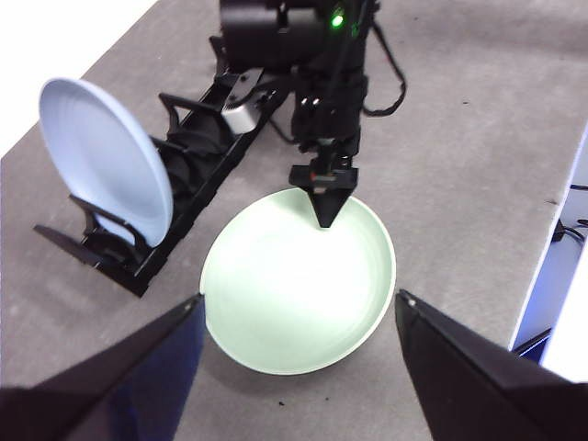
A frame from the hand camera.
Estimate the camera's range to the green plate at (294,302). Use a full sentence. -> The depth at the green plate at (294,302) is 0.426 metres.
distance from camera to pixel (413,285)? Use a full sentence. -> Looking through the camera, pixel (413,285) is about 0.400 metres away.
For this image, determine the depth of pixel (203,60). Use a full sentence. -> From where the picture was taken, pixel (203,60) is about 0.688 metres away.
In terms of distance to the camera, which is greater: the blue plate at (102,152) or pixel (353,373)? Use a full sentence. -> Between the blue plate at (102,152) and pixel (353,373), the greater distance from the camera belongs to the blue plate at (102,152).
